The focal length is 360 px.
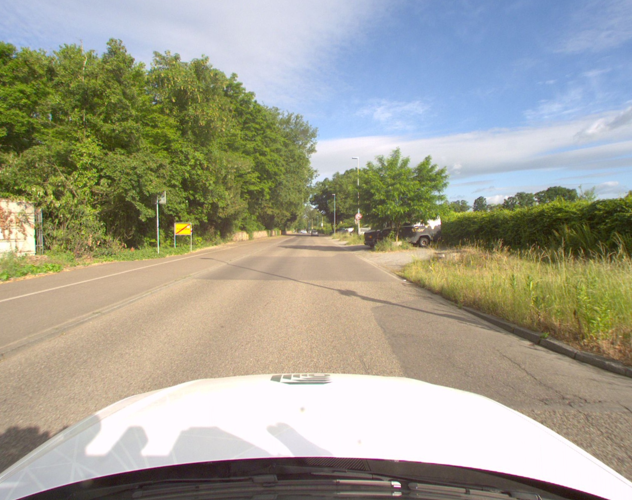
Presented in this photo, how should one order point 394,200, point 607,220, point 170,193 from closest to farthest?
1. point 607,220
2. point 170,193
3. point 394,200

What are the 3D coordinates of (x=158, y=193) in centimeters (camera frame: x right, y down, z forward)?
(-763, -267, 1702)

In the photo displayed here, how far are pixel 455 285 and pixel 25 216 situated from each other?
57.6 feet

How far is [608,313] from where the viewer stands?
500 cm

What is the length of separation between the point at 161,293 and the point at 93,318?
250cm

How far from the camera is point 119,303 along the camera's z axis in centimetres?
693

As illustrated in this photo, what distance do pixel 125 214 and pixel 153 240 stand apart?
3.89m

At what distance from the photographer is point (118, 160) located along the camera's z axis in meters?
14.9

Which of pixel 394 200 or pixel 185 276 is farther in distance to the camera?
pixel 394 200

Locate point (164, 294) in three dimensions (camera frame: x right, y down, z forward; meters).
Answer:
(-3.53, 1.02, 8.33)

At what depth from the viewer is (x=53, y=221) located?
60.1ft

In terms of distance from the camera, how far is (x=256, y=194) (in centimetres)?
4370

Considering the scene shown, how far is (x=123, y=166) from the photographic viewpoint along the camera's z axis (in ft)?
48.6

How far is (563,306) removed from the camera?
5248mm

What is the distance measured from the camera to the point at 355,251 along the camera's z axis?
24.0m

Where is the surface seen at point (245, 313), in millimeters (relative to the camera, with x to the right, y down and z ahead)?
(-1287, 1136, 6563)

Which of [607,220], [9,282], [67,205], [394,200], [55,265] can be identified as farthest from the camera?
[394,200]

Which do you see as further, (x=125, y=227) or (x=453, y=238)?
(x=453, y=238)

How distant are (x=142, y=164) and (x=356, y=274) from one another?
1167 centimetres

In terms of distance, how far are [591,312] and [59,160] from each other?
21.8m

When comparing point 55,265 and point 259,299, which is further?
point 55,265

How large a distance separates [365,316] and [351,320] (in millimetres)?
312

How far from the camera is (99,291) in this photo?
787 centimetres
